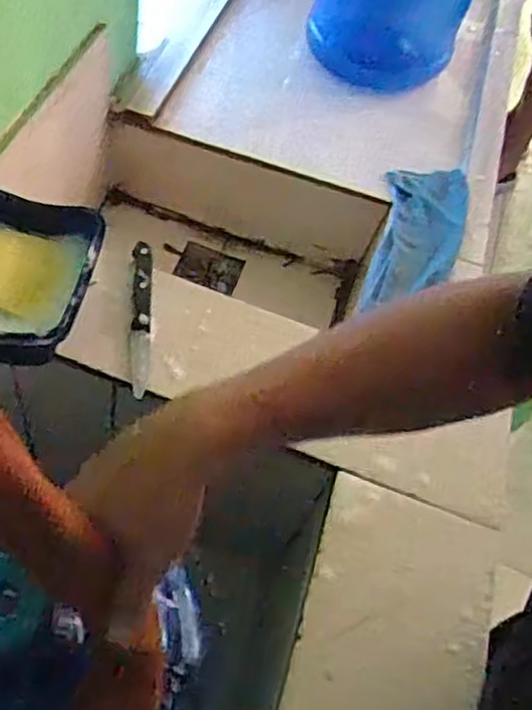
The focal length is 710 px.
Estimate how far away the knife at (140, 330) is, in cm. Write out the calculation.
Opposite edges: (142, 241), (138, 399)
Real size across the view ≈ 15.6 cm
Apparent size = sqrt((142 - 138)^2 + (399 - 241)^2) = 158 px
Distance from the camera = focal length * real size / apparent size = 710 * 15.6 / 158 = 70.1 cm
